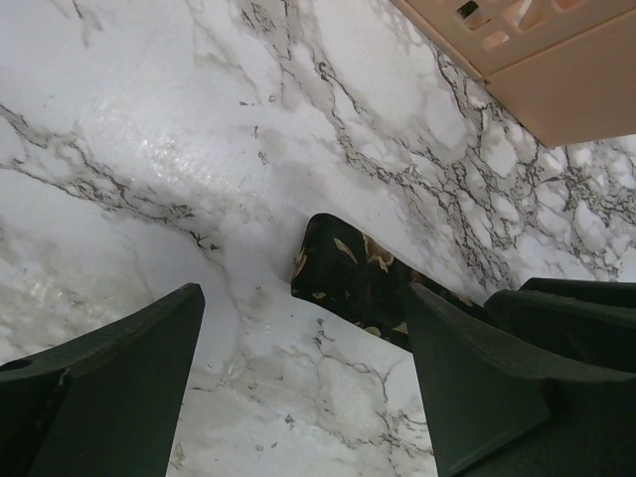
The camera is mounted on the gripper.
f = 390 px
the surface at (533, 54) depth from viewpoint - 0.186 metres
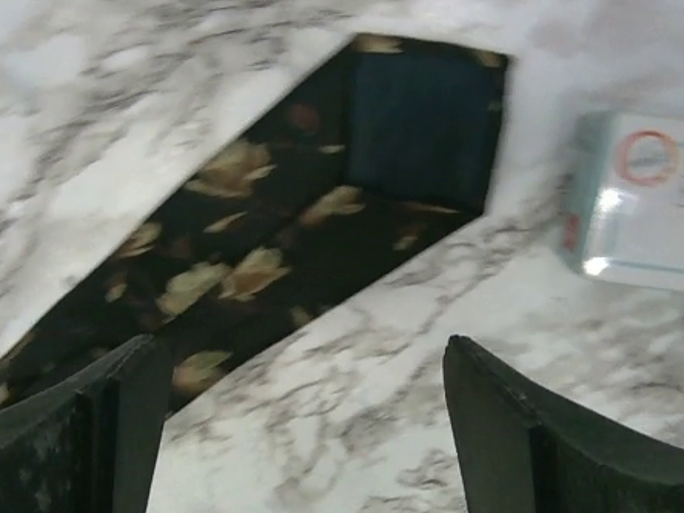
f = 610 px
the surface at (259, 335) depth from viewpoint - 0.247 metres
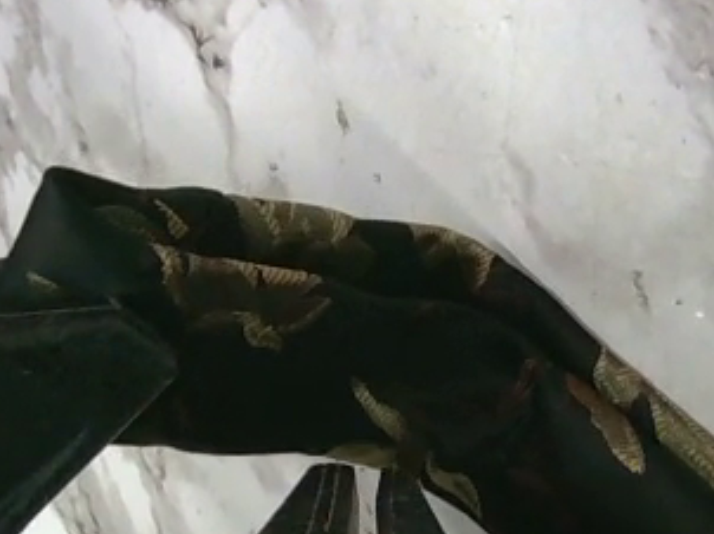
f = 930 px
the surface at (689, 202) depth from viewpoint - 0.131 metres
